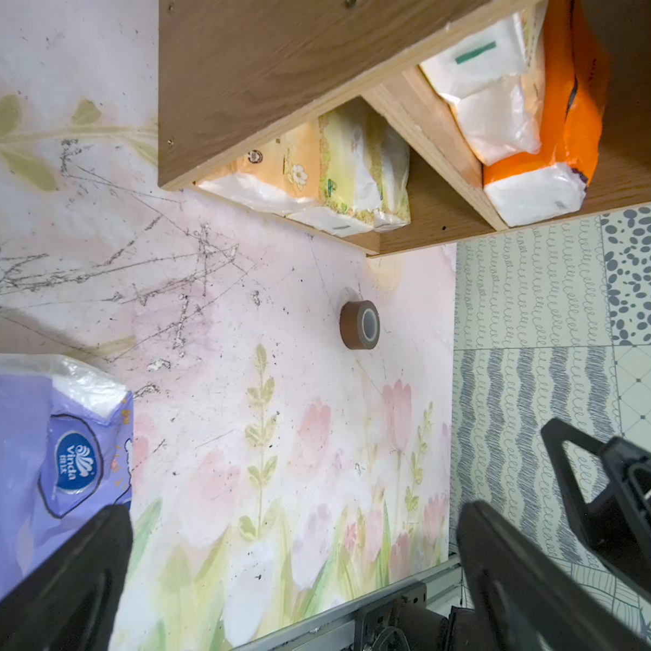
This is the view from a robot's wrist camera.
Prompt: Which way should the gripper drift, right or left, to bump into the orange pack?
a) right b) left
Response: a)

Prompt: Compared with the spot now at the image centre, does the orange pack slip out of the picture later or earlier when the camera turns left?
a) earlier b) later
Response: a)

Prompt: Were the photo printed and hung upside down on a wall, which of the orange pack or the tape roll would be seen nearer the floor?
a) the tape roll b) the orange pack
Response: b)

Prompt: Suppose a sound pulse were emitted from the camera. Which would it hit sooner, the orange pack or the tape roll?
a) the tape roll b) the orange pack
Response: b)

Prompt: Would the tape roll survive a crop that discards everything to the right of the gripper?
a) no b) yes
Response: a)

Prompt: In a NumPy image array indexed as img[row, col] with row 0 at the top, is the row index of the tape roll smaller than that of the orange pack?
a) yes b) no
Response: b)

